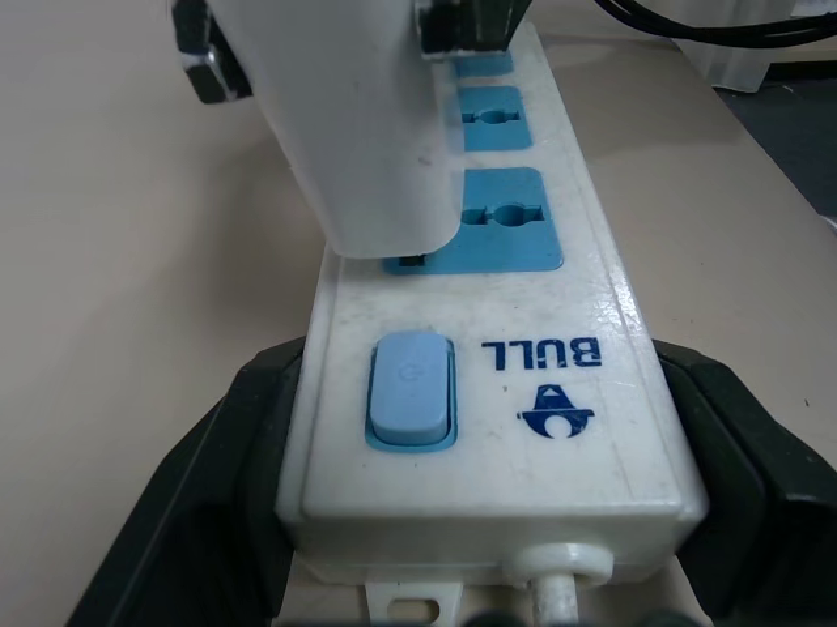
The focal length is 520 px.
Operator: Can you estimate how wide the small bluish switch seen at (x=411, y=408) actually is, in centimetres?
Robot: 1.1 centimetres
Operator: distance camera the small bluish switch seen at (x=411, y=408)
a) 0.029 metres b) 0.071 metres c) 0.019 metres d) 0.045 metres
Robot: b
